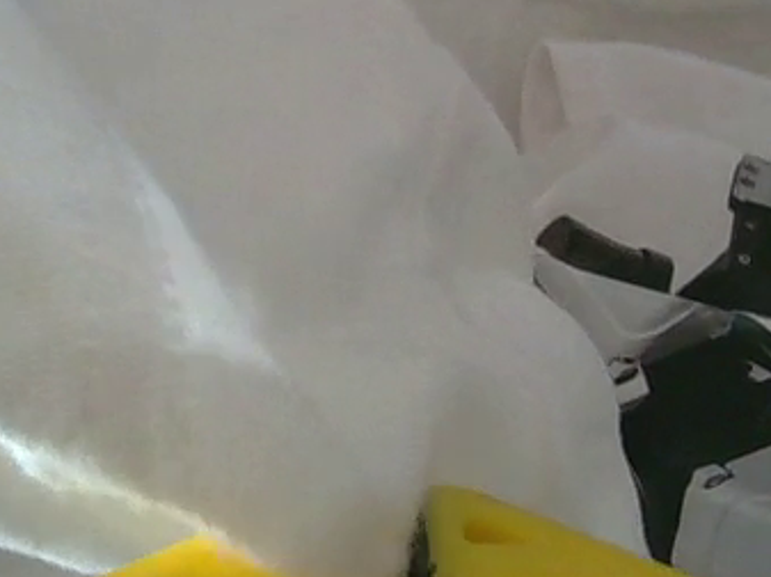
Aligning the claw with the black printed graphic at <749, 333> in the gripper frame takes 8cm to the right and 4cm down.
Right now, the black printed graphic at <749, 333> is 12cm from the gripper tips.
